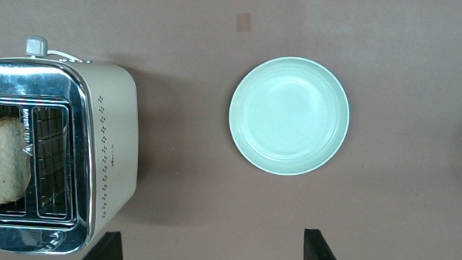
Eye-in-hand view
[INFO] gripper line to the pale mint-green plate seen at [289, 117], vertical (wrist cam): Up: 4 cm
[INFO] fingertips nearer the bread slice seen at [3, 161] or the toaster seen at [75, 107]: The toaster
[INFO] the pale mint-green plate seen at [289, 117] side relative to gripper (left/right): Right
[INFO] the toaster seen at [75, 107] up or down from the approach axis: Up
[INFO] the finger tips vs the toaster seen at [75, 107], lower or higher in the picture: Lower
